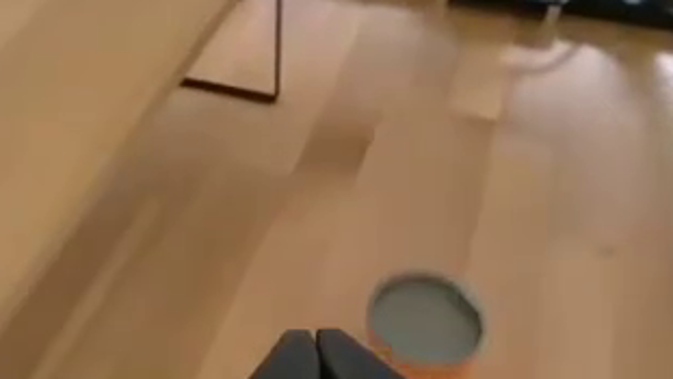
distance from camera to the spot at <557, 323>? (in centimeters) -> Estimated at 46.7 centimeters.
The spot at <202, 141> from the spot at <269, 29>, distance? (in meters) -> Around 0.173 meters, point to point.
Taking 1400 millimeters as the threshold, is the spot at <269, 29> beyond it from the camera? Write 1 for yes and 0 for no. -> 0
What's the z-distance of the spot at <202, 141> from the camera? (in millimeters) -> Looks like 562 millimeters.
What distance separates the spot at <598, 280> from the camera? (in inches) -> Somewhere near 19.6 inches.
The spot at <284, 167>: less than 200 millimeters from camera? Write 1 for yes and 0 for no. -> 0
